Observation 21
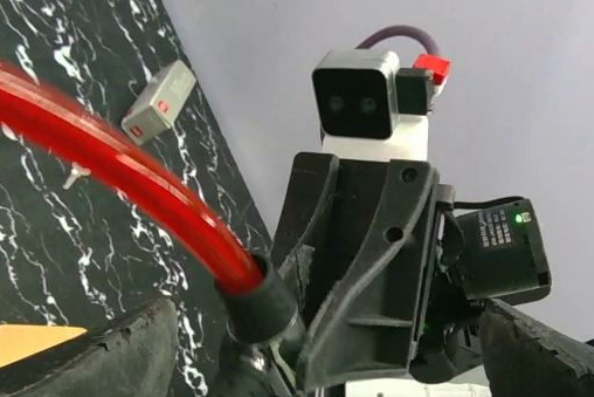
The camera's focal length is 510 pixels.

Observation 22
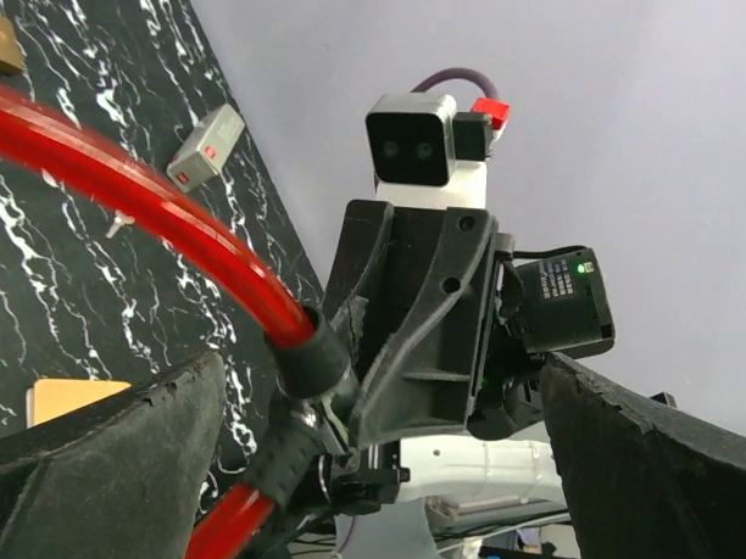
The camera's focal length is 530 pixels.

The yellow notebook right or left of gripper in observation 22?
left

